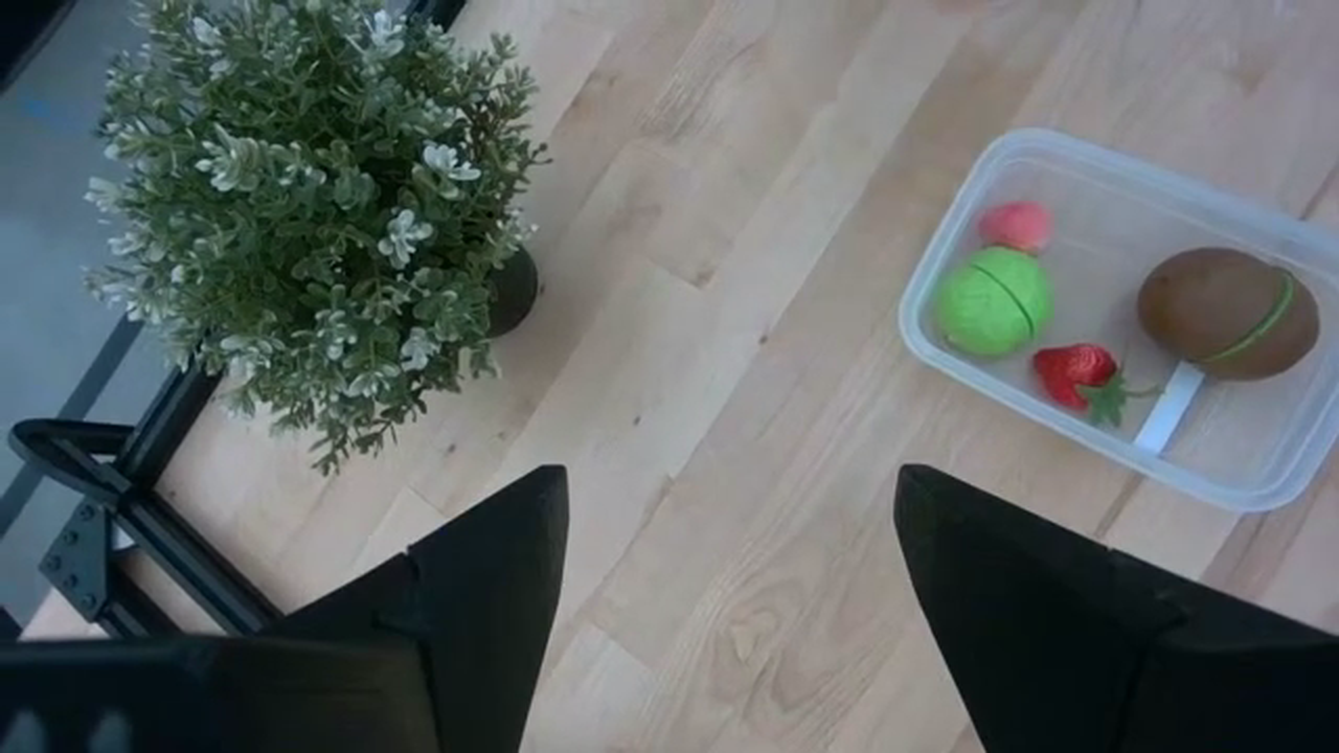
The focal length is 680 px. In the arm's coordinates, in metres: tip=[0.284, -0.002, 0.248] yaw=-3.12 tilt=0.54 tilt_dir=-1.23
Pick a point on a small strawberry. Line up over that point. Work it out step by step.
Small strawberry: at (1080, 375)
Where the gripper would land: (789, 497)
Offset right in the picture ≈ 0.138 m
Offset up in the picture ≈ 0.055 m
Picture right, in the arm's axes = (cos(yaw), sin(yaw)) = (cos(-3.12), sin(-3.12)) = (-1.000, -0.022)
Picture up, in the arm's axes = (-sin(yaw), cos(yaw)) = (0.022, -1.000)
Move = offset right × picture right + offset up × picture up = 0.138 × (-1.000, -0.022) + 0.055 × (0.022, -1.000) = (-0.137, -0.058) m
New position = tip + move = (0.284, -0.002) + (-0.137, -0.058) = (0.147, -0.060) m
Distance to move = √((-0.137)² + (-0.058)²) = 0.149 m
Lined up to begin with (within 0.02 m)? 0.149 ≥ 0.02, so no
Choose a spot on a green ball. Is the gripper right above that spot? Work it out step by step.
Green ball: at (992, 295)
Where the gripper would land: (789, 497)
Offset right in the picture ≈ 0.099 m
Offset up in the picture ≈ 0.093 m
Picture right, in the arm's axes = (cos(yaw), sin(yaw)) = (cos(-3.12), sin(-3.12)) = (-1.000, -0.022)
Picture up, in the arm's axes = (-sin(yaw), cos(yaw)) = (0.022, -1.000)
Move = offset right × picture right + offset up × picture up = 0.099 × (-1.000, -0.022) + 0.093 × (0.022, -1.000) = (-0.097, -0.095) m
New position = tip + move = (0.284, -0.002) + (-0.097, -0.095) = (0.187, -0.097) m
Distance to move = √((-0.097)² + (-0.095)²) = 0.136 m
Lined up (within 0.02 m)? 0.136 ≥ 0.02, so no
